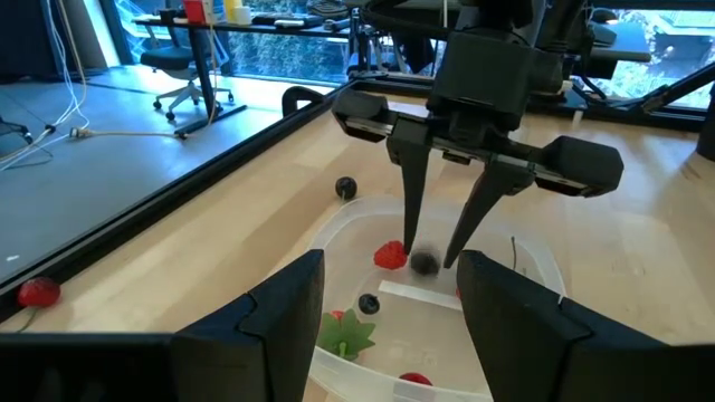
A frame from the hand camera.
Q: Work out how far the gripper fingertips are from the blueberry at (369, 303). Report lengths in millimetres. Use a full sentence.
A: From the fingertips, the distance to the blueberry at (369, 303) comes to 162 mm.
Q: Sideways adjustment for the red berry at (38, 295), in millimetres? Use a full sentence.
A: With respect to the gripper tips, the lateral displacement of the red berry at (38, 295) is 241 mm to the left.
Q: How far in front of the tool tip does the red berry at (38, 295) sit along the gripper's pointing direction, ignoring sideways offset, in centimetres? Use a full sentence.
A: In the pointing direction, the distance still to close between the jaws and the red berry at (38, 295) is 12.1 cm.
